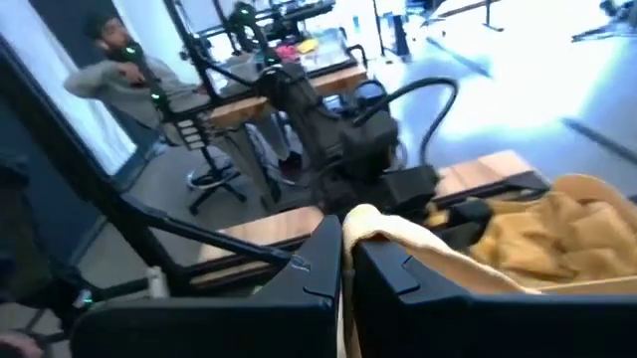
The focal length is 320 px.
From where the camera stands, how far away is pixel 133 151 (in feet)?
10.526

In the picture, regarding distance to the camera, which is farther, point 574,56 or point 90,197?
point 574,56

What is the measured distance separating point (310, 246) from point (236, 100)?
5.918ft

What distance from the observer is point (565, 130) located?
205.9 centimetres

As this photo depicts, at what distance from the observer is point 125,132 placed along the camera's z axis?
315.6 centimetres

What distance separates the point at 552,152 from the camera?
6.330ft

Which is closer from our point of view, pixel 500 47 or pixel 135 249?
pixel 135 249

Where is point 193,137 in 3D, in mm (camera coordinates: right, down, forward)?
(-681, -225, 1766)

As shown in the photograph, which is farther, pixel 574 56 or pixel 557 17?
pixel 557 17

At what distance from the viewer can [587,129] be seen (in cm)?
201.1

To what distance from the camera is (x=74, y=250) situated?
2360mm

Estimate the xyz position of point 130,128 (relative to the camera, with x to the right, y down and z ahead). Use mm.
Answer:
(-1873, -501, 3214)

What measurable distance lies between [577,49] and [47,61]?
4.471 meters

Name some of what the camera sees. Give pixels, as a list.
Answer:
- person (109, 60)

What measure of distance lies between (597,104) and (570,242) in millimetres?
2477

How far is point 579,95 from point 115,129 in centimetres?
390.0

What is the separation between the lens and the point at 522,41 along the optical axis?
3297 mm

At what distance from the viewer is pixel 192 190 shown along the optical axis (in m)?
2.610
